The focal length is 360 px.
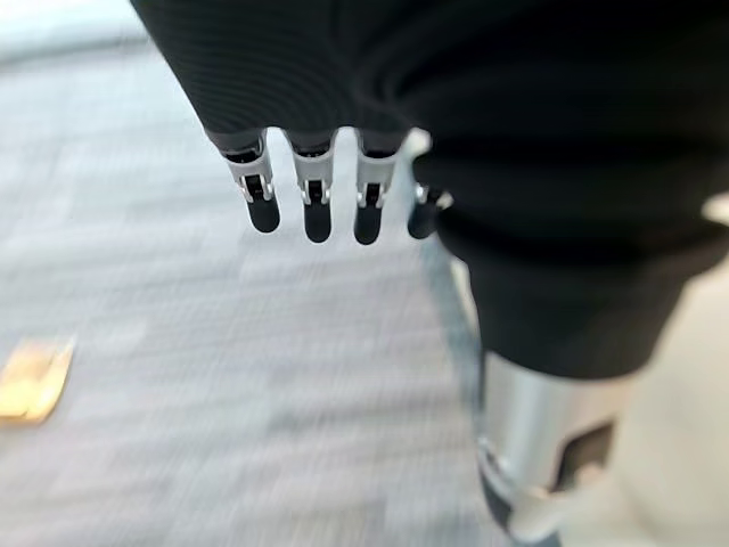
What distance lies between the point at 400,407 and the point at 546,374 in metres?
0.497

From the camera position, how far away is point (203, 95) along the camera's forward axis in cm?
7.6

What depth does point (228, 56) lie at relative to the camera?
0.201 feet

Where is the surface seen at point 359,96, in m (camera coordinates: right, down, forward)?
(-0.002, -0.037, 0.067)

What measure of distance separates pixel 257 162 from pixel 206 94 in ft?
0.253

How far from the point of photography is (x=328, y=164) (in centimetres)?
17.6

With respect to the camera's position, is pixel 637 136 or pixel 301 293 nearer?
pixel 637 136

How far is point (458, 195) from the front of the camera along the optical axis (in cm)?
6.6

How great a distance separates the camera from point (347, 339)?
1.935ft

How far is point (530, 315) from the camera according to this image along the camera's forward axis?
0.064 meters

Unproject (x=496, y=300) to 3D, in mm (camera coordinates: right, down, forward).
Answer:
(24, 1, 69)

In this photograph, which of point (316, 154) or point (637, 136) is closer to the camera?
point (637, 136)

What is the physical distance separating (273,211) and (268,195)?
0.014m

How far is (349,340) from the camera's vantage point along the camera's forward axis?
58.9cm

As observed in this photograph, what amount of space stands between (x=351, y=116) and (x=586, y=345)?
69mm

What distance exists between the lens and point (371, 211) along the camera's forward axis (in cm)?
19.0

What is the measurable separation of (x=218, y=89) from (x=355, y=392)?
51.5 cm

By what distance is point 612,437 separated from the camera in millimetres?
89

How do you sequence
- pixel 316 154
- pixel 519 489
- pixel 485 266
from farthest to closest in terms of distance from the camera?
pixel 316 154
pixel 519 489
pixel 485 266

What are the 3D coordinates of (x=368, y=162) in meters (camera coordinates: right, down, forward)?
(-0.001, -0.056, 0.150)

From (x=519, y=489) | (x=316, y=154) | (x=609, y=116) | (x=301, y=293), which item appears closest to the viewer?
(x=609, y=116)

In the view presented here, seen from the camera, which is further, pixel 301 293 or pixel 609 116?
pixel 301 293
